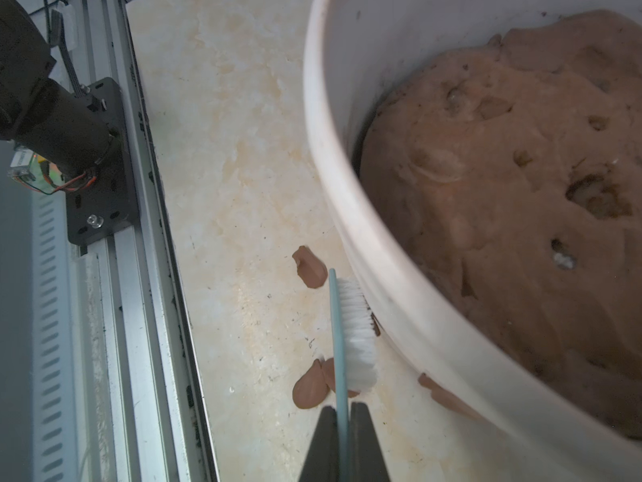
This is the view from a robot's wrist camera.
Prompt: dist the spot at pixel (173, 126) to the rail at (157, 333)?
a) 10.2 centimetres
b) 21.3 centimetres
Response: b

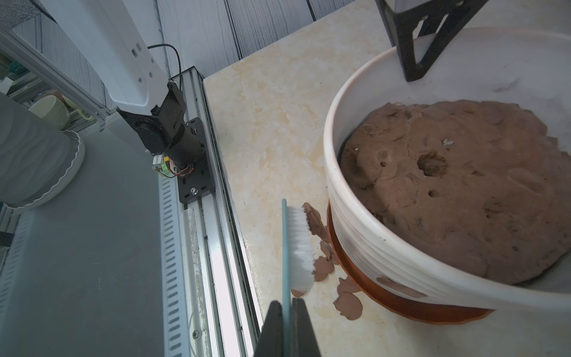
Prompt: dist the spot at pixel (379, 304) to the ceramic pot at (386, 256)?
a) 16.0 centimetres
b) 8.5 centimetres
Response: a

